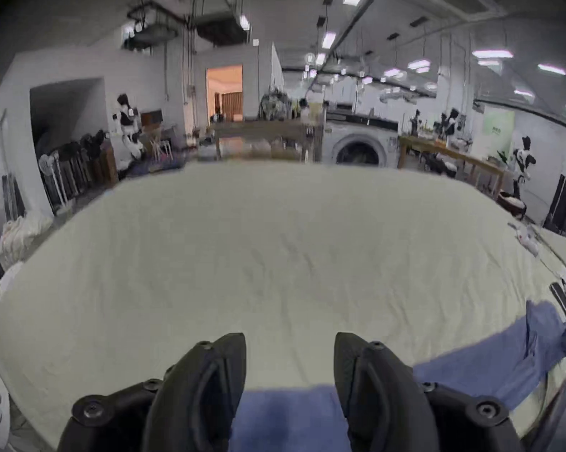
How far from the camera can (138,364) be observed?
0.170m

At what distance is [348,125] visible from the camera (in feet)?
4.294

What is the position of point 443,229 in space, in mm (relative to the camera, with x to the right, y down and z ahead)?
(456, -1, 462)

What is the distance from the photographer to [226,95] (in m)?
5.272

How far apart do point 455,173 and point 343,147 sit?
368.1 cm

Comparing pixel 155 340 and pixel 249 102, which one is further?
pixel 249 102

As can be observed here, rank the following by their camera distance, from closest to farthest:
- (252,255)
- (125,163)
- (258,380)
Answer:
(258,380)
(252,255)
(125,163)

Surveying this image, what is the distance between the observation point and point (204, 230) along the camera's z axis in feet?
1.388

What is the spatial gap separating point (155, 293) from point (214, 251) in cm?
13.2

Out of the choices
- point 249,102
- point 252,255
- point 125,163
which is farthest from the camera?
point 249,102

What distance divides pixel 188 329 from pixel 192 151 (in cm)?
519.7

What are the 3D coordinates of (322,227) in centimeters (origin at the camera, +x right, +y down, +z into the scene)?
(8.9, 0.3, 44.9)

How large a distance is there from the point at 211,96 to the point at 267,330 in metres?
6.882

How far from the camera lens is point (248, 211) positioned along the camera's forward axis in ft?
1.646

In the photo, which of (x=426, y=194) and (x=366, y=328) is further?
(x=426, y=194)

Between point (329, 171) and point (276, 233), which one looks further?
point (329, 171)

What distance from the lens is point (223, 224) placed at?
1.468 ft

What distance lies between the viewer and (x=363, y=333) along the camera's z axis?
229 mm

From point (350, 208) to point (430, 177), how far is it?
0.809 meters

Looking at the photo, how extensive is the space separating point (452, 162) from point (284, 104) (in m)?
4.142

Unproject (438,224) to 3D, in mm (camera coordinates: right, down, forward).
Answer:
(453, -16, 485)

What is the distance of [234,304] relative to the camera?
0.877 feet

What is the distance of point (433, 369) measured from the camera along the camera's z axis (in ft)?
0.562
